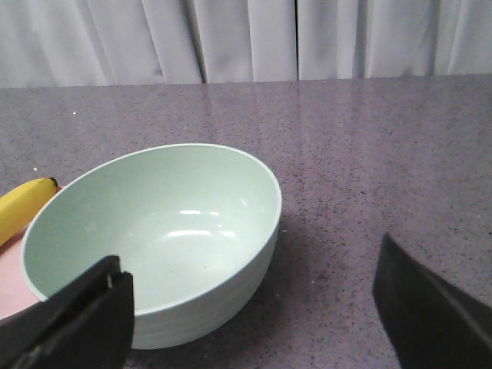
From the camera's own point of view, is the banana toward its left or right?
left
If you stood in front of the camera, facing it, which way, right or left, would you turn your head to look straight at the banana?
right
